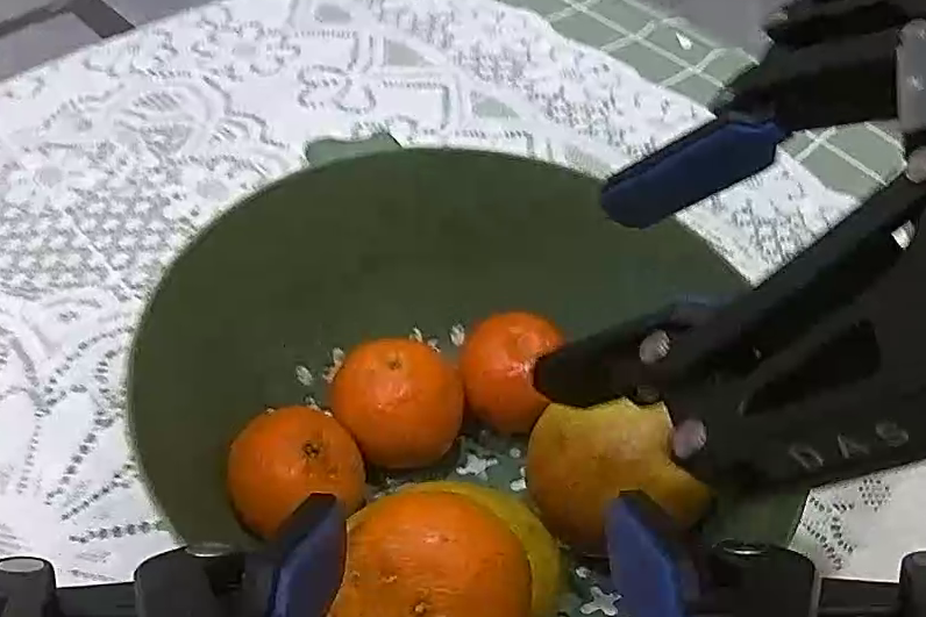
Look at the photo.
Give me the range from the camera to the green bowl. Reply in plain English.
From where the picture was taken, the green bowl is about 317mm away.
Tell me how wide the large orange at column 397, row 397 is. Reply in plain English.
Side to side, the width of the large orange at column 397, row 397 is about 46mm.
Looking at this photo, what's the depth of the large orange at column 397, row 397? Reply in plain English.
The camera sees the large orange at column 397, row 397 at a depth of 286mm.
